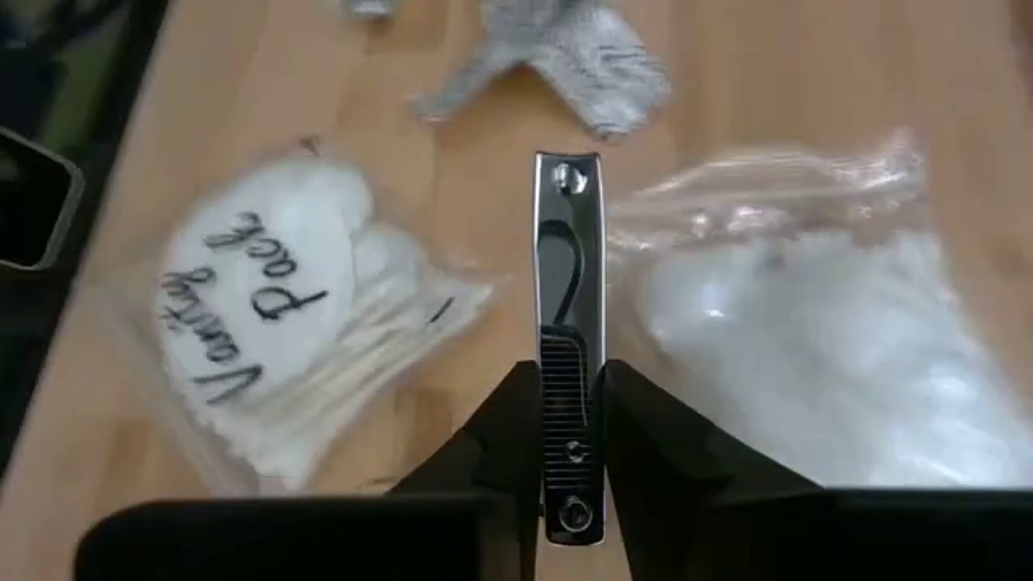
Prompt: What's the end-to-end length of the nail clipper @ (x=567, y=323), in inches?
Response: 3.0 inches

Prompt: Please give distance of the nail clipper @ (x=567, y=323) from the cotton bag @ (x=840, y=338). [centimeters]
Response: 6.2 centimeters

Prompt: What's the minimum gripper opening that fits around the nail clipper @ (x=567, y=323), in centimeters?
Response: 1.3 centimeters

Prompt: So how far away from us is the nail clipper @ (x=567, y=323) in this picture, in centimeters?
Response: 10.3 centimeters

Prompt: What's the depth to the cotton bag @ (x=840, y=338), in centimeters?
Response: 11.5 centimeters

